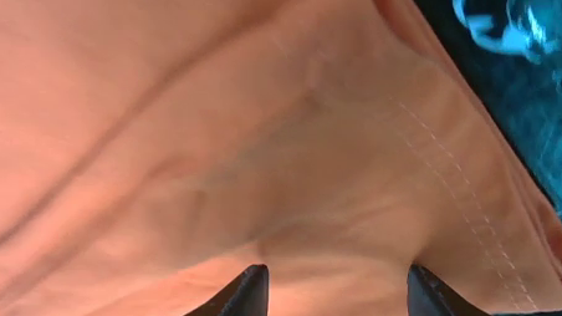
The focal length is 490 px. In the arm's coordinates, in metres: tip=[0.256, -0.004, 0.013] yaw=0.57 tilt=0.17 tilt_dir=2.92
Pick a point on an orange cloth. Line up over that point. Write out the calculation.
Orange cloth: at (189, 97)
Spot straight below the gripper: (338, 265)
Gap right in the picture ≈ -0.034 m
Gap up in the picture ≈ 0.058 m
Picture right, in the arm's axes = (cos(yaw), sin(yaw)) = (cos(0.57), sin(0.57)) = (0.842, 0.540)
Picture up, in the arm's axes = (-sin(yaw), cos(yaw)) = (-0.540, 0.842)
Move = gap right × picture right + gap up × picture up = -0.034 × (0.842, 0.540) + 0.058 × (-0.540, 0.842) = (-0.060, 0.030) m
Goal = tip + move = (0.256, -0.004) + (-0.060, 0.030) = (0.196, 0.026) m
Length of the move = √((-0.060)² + 0.030²) = 0.067 m
Lined up before moving (within 0.02 m)? 0.067 ≥ 0.02, so no
